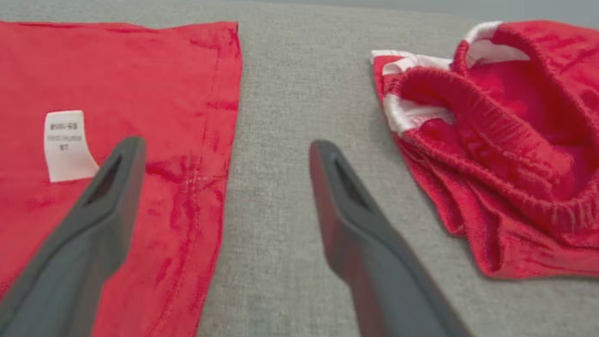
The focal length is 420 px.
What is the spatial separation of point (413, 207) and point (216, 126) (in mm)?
104

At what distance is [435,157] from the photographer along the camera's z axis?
0.209 m

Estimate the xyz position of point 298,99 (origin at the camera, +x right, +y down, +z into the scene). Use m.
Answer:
(-0.001, -0.041, 0.247)

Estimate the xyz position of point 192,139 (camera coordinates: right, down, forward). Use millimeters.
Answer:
(-54, -15, 208)

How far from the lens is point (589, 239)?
18.7 cm

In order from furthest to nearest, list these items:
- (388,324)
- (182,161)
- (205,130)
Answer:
(205,130), (182,161), (388,324)

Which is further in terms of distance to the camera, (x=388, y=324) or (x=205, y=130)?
(x=205, y=130)

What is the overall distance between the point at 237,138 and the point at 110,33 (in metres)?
0.133

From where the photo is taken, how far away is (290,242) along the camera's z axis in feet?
0.602

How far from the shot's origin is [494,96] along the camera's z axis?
0.228m

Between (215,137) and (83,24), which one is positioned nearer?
(215,137)

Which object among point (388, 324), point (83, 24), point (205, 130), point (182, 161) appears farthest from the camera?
point (83, 24)

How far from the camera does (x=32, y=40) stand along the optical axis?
250 millimetres

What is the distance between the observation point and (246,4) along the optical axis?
0.341 m

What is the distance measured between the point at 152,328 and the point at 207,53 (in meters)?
0.180

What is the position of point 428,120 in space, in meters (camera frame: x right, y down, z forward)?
(0.065, -0.025, 0.226)

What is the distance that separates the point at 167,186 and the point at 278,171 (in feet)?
0.185

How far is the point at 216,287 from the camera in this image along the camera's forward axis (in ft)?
0.542

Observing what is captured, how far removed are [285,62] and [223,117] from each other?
0.244ft

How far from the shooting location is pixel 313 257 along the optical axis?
0.181 m

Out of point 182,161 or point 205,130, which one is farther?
point 205,130

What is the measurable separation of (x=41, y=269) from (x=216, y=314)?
102 millimetres

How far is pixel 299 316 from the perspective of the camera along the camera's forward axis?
0.165m
